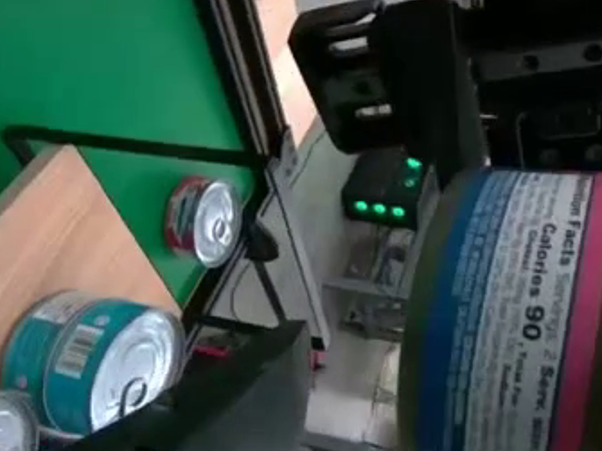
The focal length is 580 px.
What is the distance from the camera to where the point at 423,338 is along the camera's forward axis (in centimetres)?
11.1

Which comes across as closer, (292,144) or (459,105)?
(459,105)

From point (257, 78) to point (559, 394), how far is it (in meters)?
0.58

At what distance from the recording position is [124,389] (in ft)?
1.21

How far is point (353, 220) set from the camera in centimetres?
378.5

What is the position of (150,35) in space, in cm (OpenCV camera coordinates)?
(-11.8, -15.3, 50.8)

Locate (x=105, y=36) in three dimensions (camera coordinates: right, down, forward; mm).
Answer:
(-139, -137, 463)

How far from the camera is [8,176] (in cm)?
40.7

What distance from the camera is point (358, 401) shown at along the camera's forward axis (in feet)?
14.31

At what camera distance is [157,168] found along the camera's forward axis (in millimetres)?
541

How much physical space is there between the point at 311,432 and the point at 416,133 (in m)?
3.55

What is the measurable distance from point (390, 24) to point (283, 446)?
13.8cm

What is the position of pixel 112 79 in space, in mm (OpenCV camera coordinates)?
(-137, -108, 475)

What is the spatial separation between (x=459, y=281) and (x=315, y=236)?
3.15m

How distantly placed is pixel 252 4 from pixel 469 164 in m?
0.49

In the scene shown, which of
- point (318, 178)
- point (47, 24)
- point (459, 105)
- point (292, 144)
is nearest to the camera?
point (459, 105)

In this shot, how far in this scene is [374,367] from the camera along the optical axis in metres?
4.57

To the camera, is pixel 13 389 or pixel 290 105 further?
pixel 290 105

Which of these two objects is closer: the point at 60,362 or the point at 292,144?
the point at 60,362

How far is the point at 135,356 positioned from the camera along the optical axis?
0.37 metres

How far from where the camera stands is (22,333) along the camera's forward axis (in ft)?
1.20

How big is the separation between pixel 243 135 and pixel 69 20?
0.818ft

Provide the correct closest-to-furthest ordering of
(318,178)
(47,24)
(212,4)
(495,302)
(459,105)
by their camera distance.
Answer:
(495,302) → (459,105) → (47,24) → (212,4) → (318,178)
